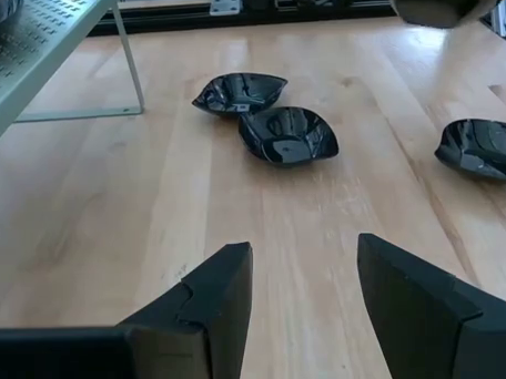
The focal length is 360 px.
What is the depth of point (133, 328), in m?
0.04
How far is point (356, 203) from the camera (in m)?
0.30
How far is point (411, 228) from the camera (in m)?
0.28
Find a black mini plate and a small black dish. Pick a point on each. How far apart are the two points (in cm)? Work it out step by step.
Black mini plate: pixel (239, 92), depth ≈ 40.1 cm
Small black dish: pixel (491, 149), depth ≈ 31.0 cm
Gap across the image ≈ 23.8 cm
Depth gap = 40.1 − 31.0 = 9.1 cm
Distance = √(gap across the image² + depth gap²) = √(23.8² + 9.1²) = 25.5 cm
